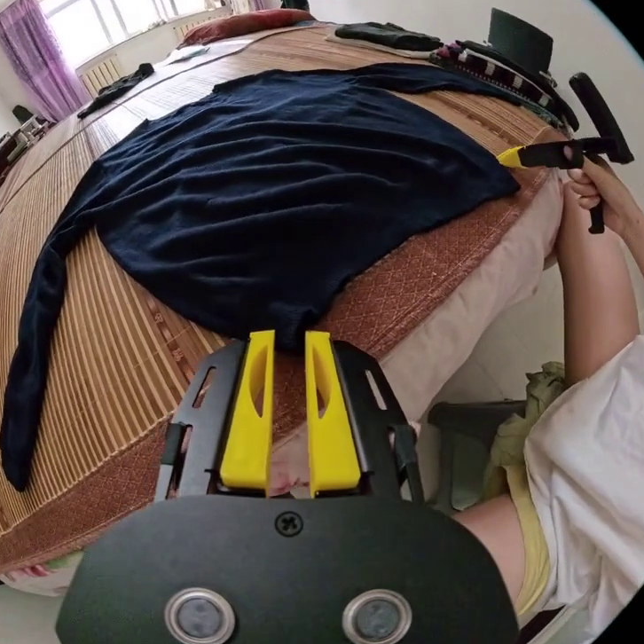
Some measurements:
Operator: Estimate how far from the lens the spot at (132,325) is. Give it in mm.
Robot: 230 millimeters
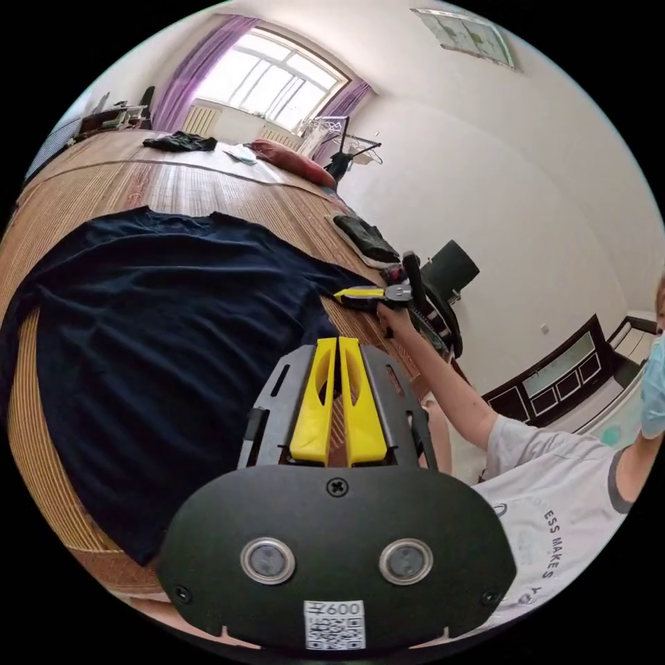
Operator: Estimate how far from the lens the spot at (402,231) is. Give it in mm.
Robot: 2975 millimeters
